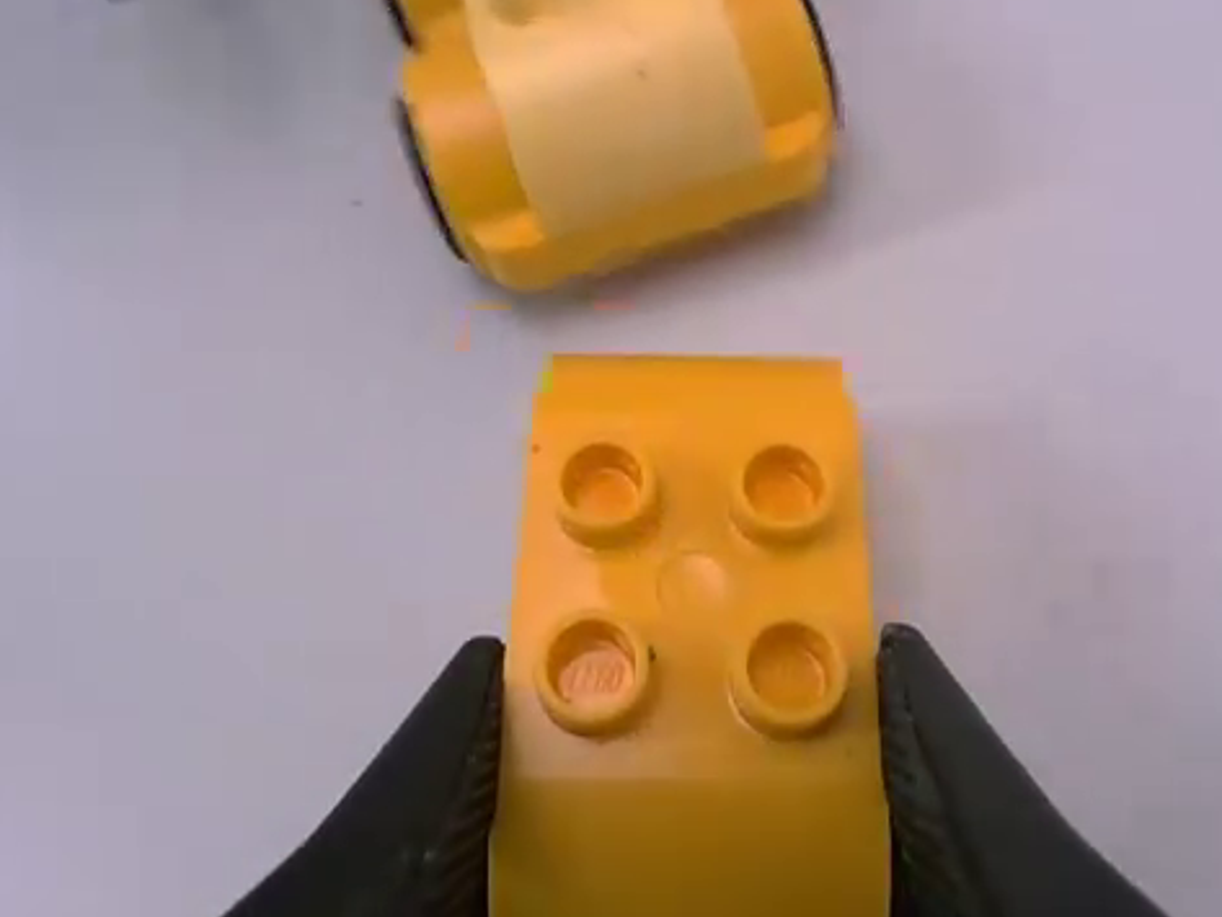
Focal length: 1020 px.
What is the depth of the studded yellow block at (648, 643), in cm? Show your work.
Physical size ≈ 3.2 cm
Edges: (510, 643), (874, 643)
Apparent size = 874 - 510 = 364 px
Distance from the camera = focal length * physical size / apparent size = 1020 * 3.2 / 364 = 9.0 cm
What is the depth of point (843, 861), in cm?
8.1
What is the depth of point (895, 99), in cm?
17.0
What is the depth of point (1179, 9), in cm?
17.0
